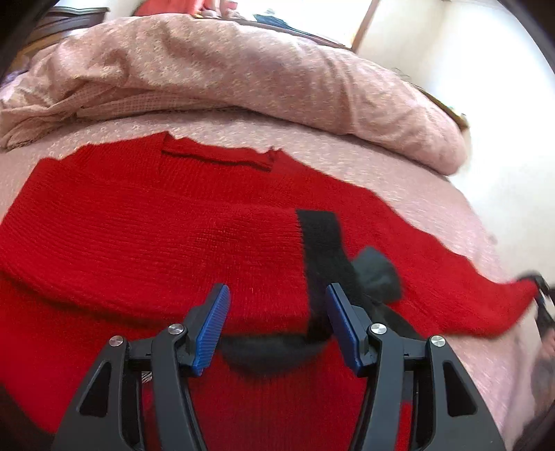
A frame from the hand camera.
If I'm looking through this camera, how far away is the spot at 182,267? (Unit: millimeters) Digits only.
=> 118
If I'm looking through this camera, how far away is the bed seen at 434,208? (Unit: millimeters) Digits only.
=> 303
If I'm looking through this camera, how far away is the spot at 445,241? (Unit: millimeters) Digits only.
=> 250
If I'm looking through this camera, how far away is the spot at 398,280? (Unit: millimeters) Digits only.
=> 148
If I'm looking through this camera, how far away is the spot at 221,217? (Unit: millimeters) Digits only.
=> 142
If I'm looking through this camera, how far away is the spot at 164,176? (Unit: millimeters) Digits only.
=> 168
